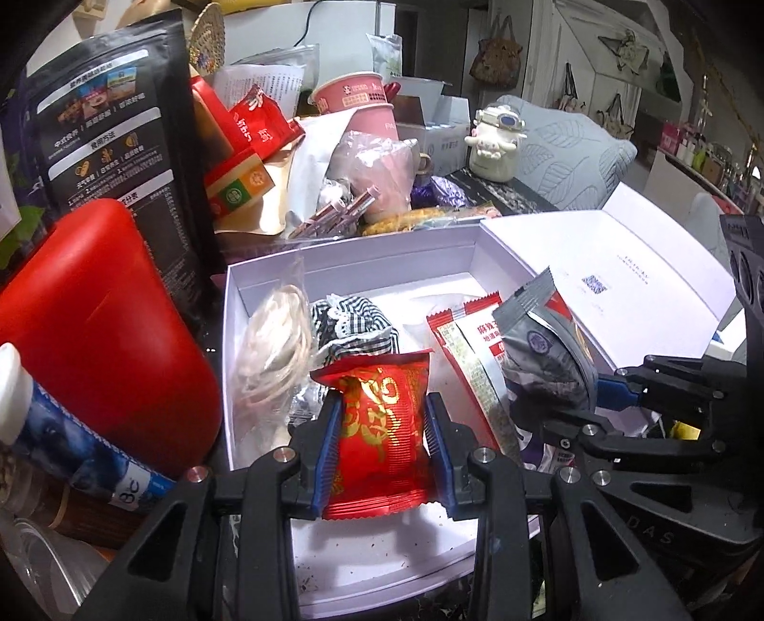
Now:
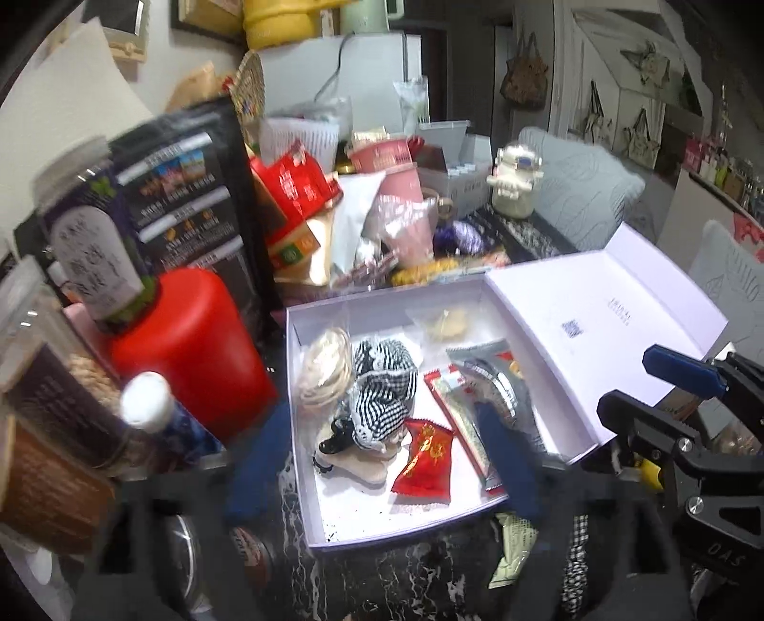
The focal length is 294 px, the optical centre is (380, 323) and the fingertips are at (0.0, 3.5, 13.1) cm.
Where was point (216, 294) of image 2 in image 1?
[112, 223]
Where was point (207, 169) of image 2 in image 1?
[138, 87]
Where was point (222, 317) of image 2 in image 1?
[123, 263]
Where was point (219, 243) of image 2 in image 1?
[143, 179]
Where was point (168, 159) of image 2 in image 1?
[94, 78]
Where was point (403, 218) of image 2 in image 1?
[380, 148]
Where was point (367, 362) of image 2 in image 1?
[327, 328]
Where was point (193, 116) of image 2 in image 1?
[135, 33]
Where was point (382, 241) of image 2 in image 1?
[352, 184]
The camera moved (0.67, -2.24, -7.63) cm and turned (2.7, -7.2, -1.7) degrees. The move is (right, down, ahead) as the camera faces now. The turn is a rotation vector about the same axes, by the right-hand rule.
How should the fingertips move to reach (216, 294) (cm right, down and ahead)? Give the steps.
In image 1: (112, 223)
Lens distortion: too large to triangulate
Depth by eye ≈ 16.8 cm
Right of the camera ≈ -10.6 cm
Down from the camera ≈ -1.8 cm
From the fingertips = (right, down, depth) − fingertips = (-10.6, -1.8, 16.8) − (0.0, 3.5, 13.1) = (-10.6, -5.3, 3.7) cm
Would the fingertips close on that exact spot? no
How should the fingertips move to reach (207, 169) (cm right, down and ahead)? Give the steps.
In image 1: (138, 87)
Lens distortion: too large to triangulate
Depth by eye ≈ 19.1 cm
Right of the camera ≈ -14.5 cm
Down from the camera ≈ -12.9 cm
From the fingertips = (right, down, depth) − fingertips = (-14.5, -12.9, 19.1) − (0.0, 3.5, 13.1) = (-14.5, -16.4, 6.0) cm
Would the fingertips close on that exact spot? no
